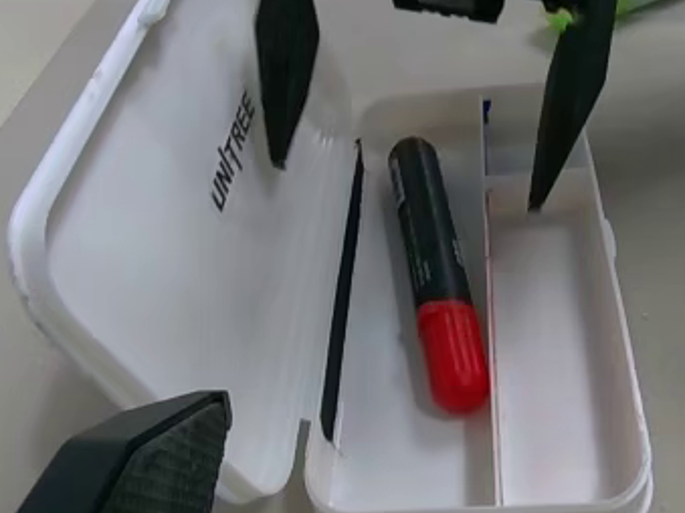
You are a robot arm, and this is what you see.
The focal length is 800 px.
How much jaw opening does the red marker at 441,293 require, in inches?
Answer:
~0.6 inches
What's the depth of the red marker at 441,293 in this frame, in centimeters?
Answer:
~23.3 centimeters
